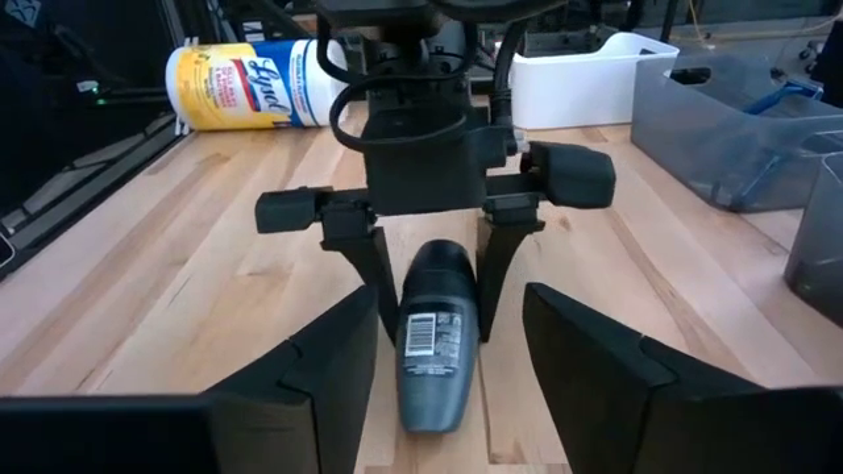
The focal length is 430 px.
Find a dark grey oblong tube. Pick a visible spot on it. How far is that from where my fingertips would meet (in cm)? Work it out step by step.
Where the fingertips would meet: at (461, 306), depth ≈ 10.9 cm
Dark grey oblong tube: at (434, 335), depth ≈ 22.0 cm
Ahead = object depth − fingertip depth = 22.0 − 10.9 = 11.1 cm
Right of the fingertips ≈ -0.3 cm
Down from the fingertips ≈ 3.3 cm
Distance = √(ahead² + right² + down²) = √(11.1² + (-0.3)² + 3.3²) = 11.6 cm
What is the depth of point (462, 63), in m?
0.198
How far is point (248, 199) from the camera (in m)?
0.419
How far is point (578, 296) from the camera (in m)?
0.281
